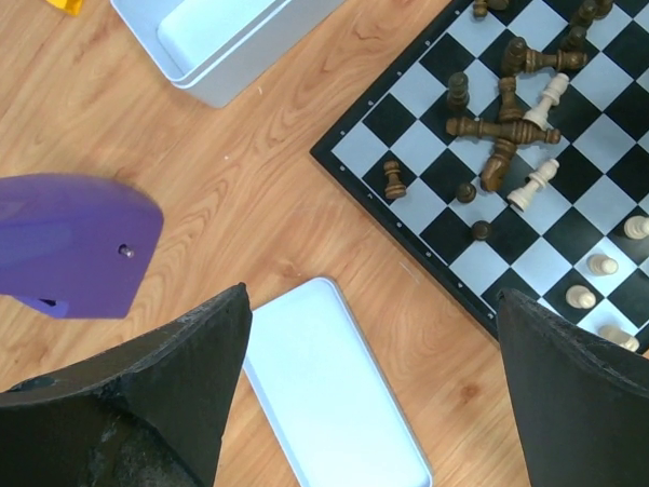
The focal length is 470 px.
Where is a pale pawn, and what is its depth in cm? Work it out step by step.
Position in the image: (536, 116)
Edges: (534, 123), (563, 73)
Size in pixels = sqrt((563 - 534)**2 + (123 - 73)**2) = 58 px
Physical size ~ 4.3 cm
Distance from the camera = focal length * physical size / size in pixels = 470 * 4.3 / 58 = 34.8 cm
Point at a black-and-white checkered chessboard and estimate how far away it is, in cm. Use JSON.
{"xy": [625, 116], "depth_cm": 33.5}
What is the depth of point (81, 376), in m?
0.077
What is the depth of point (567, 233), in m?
0.340
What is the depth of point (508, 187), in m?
0.347
